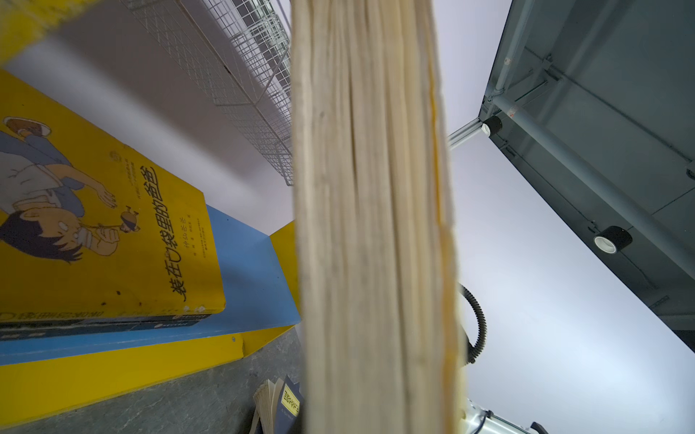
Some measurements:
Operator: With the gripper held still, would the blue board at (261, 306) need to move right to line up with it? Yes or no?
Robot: yes
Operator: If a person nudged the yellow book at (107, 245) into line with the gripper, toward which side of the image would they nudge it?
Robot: right
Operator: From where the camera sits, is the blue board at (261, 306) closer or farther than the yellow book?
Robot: farther
